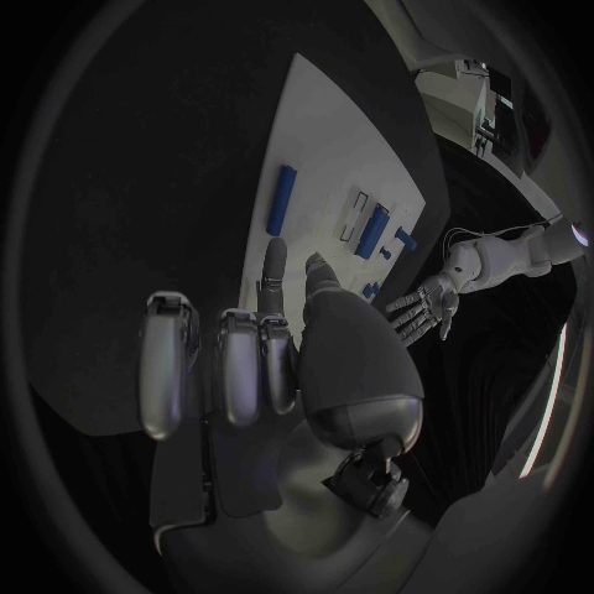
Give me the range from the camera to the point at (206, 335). 20.9 centimetres
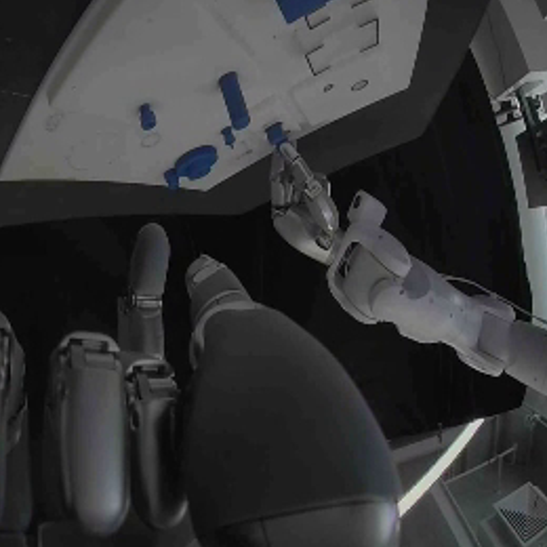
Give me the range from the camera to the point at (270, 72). 25.8 centimetres
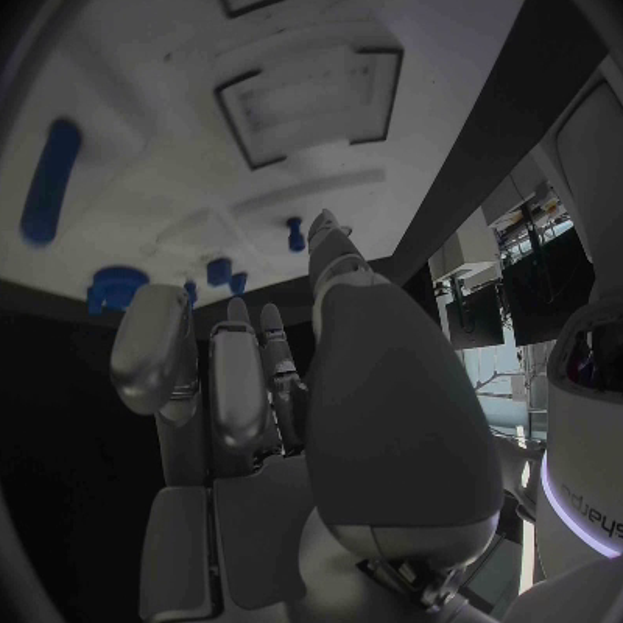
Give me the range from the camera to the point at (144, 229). 12.1 centimetres
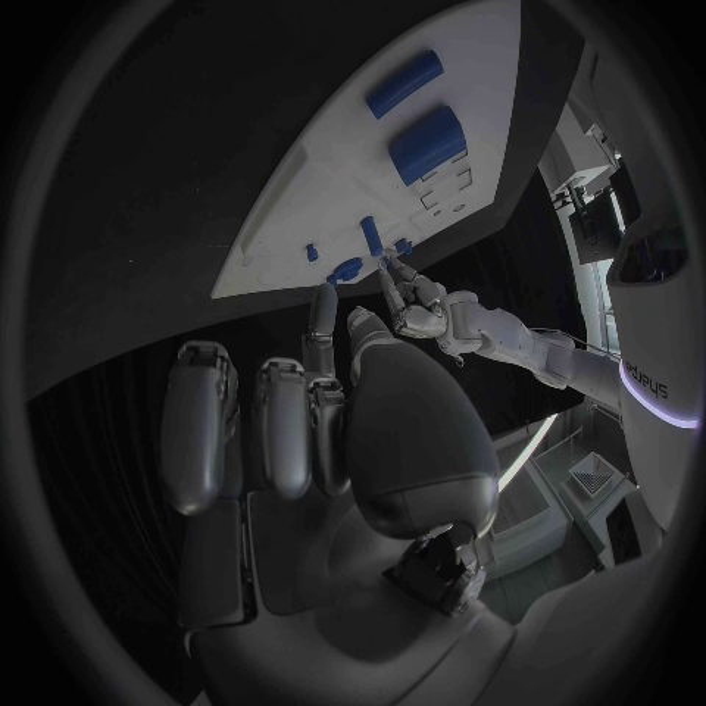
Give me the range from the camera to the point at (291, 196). 13.0 centimetres
